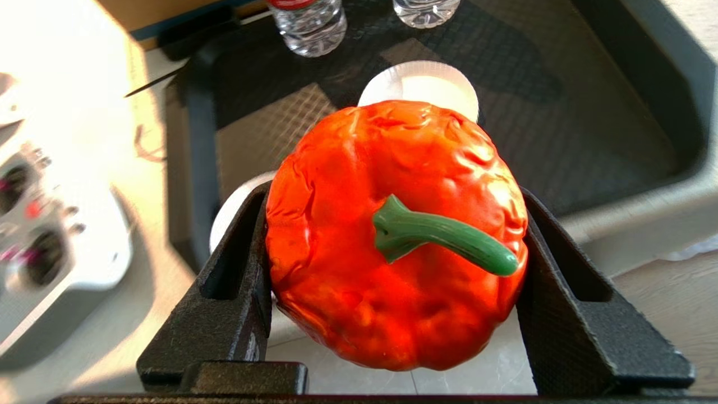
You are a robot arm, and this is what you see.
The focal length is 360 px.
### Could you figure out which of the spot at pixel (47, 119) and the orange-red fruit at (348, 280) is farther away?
the spot at pixel (47, 119)

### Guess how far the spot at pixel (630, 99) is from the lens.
about 30.5 centimetres

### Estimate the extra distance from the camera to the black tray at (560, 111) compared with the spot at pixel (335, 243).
about 22.9 centimetres

